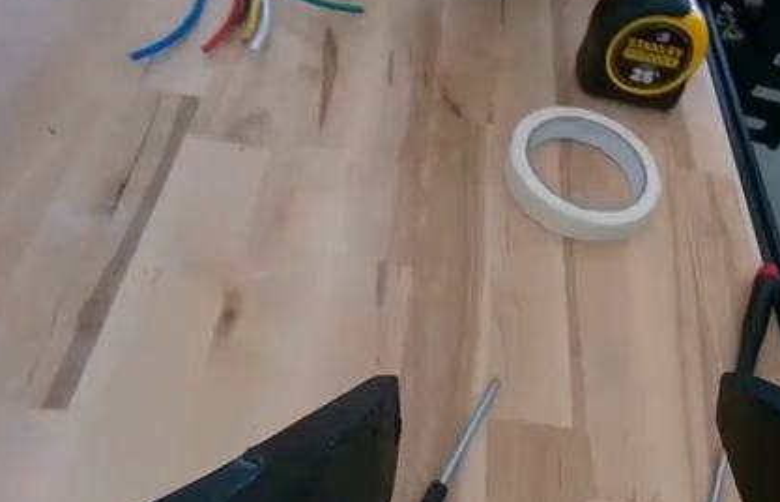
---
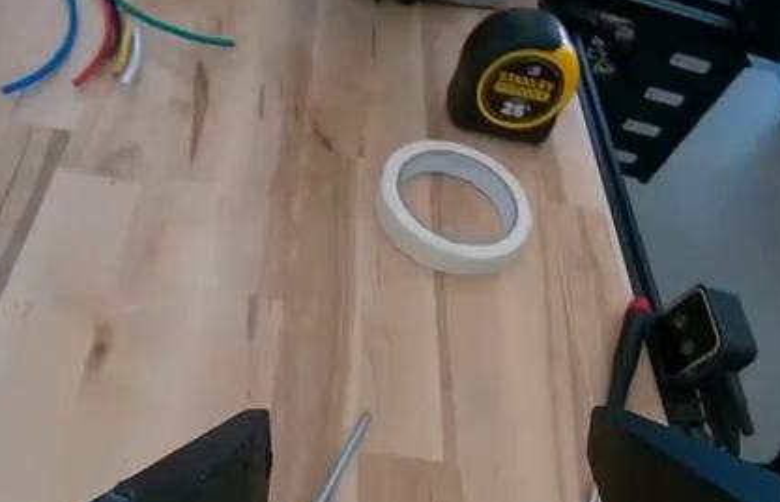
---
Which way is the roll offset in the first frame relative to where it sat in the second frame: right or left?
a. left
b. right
b. right
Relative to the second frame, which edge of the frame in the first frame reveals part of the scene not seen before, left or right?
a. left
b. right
a. left
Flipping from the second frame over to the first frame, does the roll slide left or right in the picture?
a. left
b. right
b. right
